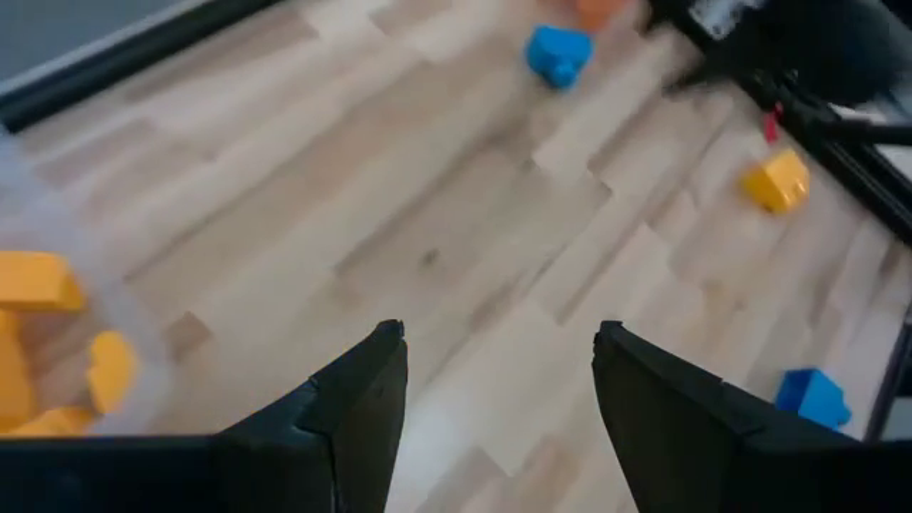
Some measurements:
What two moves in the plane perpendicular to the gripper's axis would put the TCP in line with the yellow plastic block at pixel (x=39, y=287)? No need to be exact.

27 cm left, 6 cm down.

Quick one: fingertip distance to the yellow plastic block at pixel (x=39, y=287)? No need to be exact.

32 cm.

